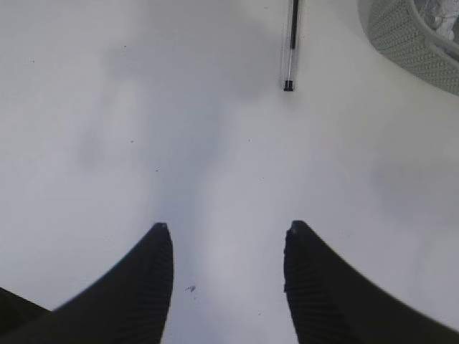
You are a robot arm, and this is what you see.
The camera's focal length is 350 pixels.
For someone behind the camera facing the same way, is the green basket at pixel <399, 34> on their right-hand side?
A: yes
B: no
A

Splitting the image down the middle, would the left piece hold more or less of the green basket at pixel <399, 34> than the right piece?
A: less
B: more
A

